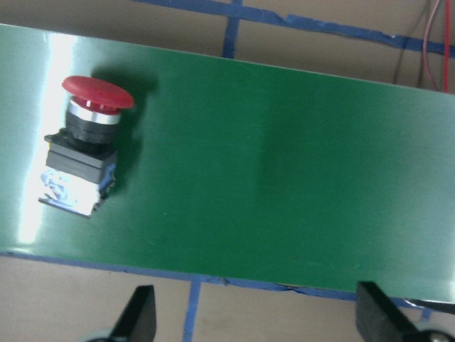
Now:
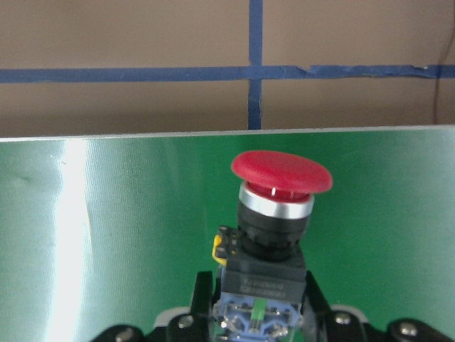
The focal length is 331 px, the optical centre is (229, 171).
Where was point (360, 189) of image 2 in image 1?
[303, 126]
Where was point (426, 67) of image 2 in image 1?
[393, 36]
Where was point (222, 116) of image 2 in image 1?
[197, 48]
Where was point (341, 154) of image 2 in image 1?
[292, 90]
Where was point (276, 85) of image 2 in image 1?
[253, 27]
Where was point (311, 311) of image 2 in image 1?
on the gripper
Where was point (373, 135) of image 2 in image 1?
[323, 77]
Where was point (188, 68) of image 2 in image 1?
out of view
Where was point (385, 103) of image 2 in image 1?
[350, 64]
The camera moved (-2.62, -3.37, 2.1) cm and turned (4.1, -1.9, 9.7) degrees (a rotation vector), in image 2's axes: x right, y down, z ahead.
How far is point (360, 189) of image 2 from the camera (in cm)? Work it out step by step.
In image 1: (303, 126)
Lens distortion: small
Corrected for the turn = (303, 126) rotated by (-4.1, 1.9, -9.7) degrees = (307, 137)
Disparity in x = 307 - 360 = -53 px
Pixels from centre = 307 - 229 = 78 px
Depth = (focal length * move right - pixels from centre * move ahead) / disparity = (331 * (-2.62) - 78 * 2.1) / (-53) = (-867.22 - 163.8) / (-53) = -1031.02 / (-53) = 19.5 cm
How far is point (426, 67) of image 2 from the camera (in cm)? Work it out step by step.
In image 1: (393, 36)
Lens distortion: small
Corrected for the turn = (393, 36) rotated by (-4.1, 1.9, -9.7) degrees = (379, 35)
Disparity in x = 379 - 426 = -47 px
Pixels from centre = 379 - 229 = 150 px
Depth = (focal length * move right - pixels from centre * move ahead) / disparity = (331 * (-2.62) - 150 * 2.1) / (-47) = (-867.22 - 315) / (-47) = -1182.22 / (-47) = 25.2 cm
